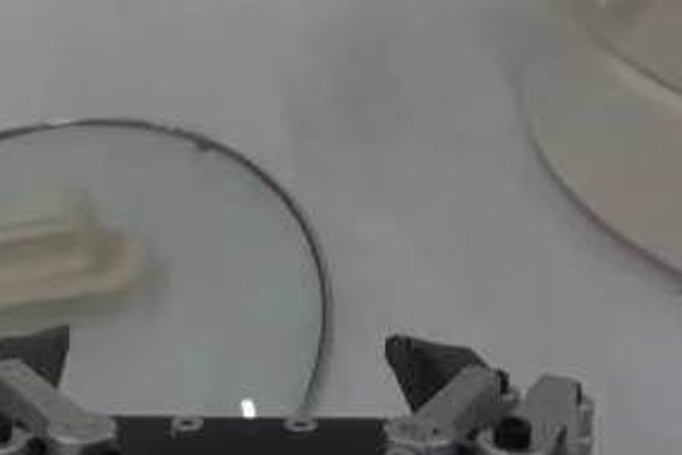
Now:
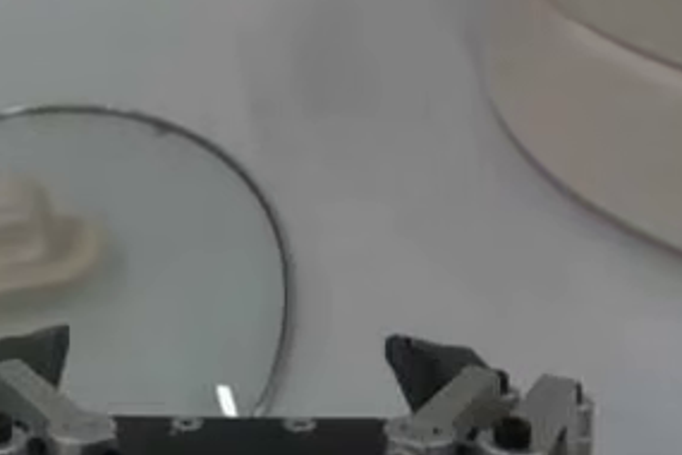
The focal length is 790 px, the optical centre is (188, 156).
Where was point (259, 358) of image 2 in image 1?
[295, 373]
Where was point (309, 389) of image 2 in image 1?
[339, 401]
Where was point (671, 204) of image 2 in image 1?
out of view
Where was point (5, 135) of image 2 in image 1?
[51, 146]
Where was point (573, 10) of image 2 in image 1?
[618, 51]
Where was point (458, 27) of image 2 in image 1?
[499, 59]
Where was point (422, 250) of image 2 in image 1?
[458, 279]
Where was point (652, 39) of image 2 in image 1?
out of view
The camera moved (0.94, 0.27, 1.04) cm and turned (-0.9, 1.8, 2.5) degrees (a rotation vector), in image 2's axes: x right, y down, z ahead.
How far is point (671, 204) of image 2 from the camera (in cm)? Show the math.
In image 1: out of view, so can't triangulate
Depth: about 31.7 cm
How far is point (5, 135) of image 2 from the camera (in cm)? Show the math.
In image 1: (51, 146)
Lens distortion: small
With the camera's turn undone = (51, 146) rotated by (0.9, -1.8, -2.5) degrees = (25, 140)
Disparity in x = 25 - 5 = 20 px
Pixels from centre = 25 - 188 = -163 px
Depth = (focal length * move right - pixels from centre * move ahead) / disparity = (790 * 0.94 - (-163) * 1.04) / 20 = (742.6 - (-169.52)) / 20 = 912.12 / 20 = 45.6 cm
